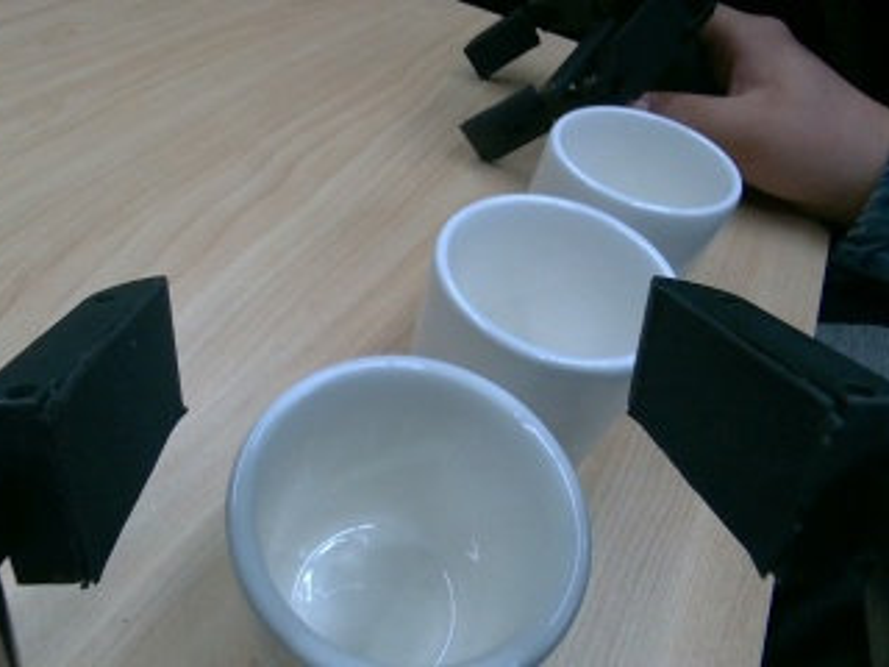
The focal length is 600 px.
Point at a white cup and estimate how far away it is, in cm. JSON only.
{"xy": [629, 162], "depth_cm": 21.9}
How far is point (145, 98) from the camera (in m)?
0.316
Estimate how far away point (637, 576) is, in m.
0.172
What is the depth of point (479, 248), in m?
0.169
